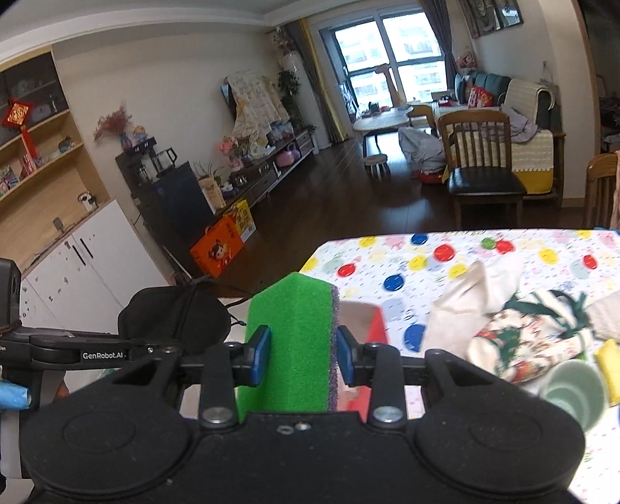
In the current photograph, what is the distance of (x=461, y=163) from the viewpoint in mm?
1505

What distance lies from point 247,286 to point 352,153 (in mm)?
2670

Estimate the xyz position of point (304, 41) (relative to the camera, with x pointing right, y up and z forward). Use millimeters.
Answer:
(1, 3527, 3568)

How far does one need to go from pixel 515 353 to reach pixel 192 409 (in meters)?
0.469

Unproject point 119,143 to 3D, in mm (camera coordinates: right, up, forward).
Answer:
(-1476, 969, 1817)

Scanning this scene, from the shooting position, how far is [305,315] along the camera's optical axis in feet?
0.474

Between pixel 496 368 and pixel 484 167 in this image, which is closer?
pixel 496 368

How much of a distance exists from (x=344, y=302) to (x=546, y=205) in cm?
205.1

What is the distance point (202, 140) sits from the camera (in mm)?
2669

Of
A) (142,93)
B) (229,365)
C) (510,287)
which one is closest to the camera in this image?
(229,365)

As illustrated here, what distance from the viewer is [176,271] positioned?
2.254m

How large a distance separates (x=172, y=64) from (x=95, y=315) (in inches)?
97.32

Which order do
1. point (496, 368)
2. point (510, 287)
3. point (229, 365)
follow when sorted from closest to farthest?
point (229, 365) < point (496, 368) < point (510, 287)

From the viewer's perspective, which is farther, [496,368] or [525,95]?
[525,95]

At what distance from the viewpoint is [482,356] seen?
0.919 feet

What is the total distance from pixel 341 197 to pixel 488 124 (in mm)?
1592

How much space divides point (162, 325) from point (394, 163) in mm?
3172

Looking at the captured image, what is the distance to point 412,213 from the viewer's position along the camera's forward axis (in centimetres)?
204.4

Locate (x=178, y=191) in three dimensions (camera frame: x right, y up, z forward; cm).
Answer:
(-96.9, 56.5, 203.6)

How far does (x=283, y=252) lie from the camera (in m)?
2.194

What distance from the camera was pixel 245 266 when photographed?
2.208 metres

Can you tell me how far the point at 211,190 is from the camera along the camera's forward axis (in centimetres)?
241.5

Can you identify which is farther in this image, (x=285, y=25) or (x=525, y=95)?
(x=285, y=25)
